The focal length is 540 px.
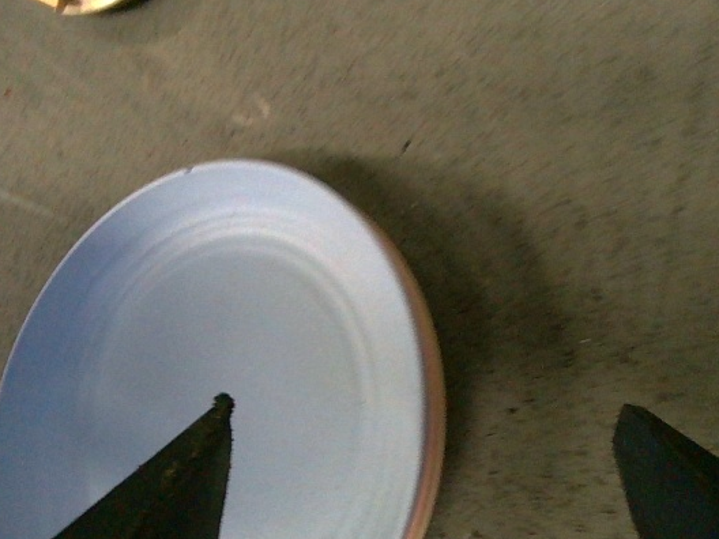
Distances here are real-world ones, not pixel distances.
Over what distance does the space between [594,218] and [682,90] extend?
0.061 meters

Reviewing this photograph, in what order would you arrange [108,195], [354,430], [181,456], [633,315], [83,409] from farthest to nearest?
[108,195], [83,409], [354,430], [633,315], [181,456]

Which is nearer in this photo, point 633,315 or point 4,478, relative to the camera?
point 633,315

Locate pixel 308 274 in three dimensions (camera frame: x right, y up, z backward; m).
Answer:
(-0.022, -0.002, -0.236)

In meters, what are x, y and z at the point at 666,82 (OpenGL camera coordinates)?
(0.120, 0.073, -0.212)

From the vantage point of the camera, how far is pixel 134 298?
27.9cm

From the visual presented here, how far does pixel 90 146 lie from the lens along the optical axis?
0.374 metres

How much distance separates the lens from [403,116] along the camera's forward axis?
0.265 m

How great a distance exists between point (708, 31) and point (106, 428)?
31.5 centimetres

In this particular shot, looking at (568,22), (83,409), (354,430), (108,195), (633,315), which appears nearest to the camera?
(633,315)

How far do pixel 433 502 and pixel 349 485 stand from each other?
3.4 cm

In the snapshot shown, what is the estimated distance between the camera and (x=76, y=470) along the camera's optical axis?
259mm

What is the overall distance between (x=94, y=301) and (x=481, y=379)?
7.83 inches

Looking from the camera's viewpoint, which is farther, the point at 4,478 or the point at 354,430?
the point at 4,478

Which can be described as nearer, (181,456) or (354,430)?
(181,456)

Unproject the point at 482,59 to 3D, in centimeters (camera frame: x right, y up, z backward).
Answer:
(5.7, 9.8, -25.5)

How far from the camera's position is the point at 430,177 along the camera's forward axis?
0.807 feet

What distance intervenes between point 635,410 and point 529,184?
0.475 ft

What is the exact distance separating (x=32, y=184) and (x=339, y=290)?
28.9 centimetres

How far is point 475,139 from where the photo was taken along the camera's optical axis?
242 millimetres

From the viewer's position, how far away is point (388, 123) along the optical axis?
10.54 inches

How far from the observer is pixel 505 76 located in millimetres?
246

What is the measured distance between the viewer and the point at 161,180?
0.838ft
